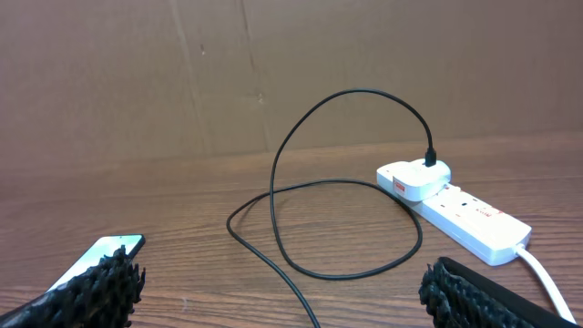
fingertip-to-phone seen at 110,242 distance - 42.0 cm
